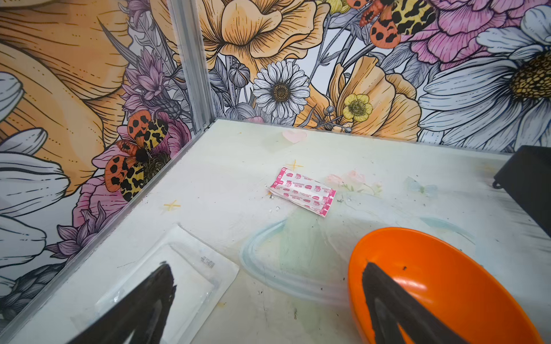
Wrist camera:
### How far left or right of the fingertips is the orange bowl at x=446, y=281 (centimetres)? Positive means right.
16.1

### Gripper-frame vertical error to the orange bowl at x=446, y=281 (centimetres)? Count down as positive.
7.6

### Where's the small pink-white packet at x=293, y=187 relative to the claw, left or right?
right

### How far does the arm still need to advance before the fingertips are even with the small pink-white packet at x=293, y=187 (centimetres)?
18.6

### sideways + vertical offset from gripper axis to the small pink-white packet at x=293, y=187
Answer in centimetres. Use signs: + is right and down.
[4.1, 7.0]

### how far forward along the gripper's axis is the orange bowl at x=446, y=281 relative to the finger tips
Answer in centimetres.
4.8

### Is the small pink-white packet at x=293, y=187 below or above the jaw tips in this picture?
above

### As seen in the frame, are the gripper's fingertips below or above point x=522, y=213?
below

